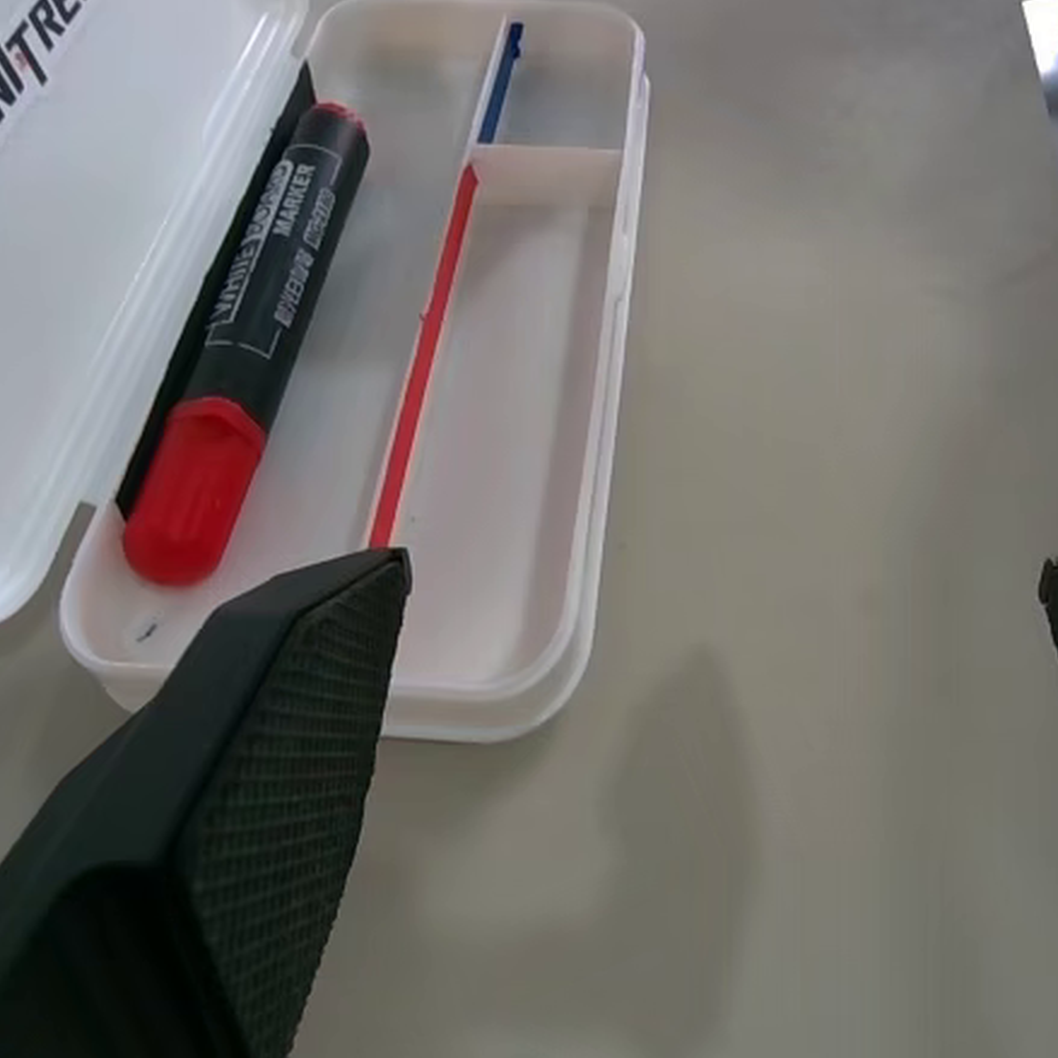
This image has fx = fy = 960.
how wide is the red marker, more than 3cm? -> no
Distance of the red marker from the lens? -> 17.9cm
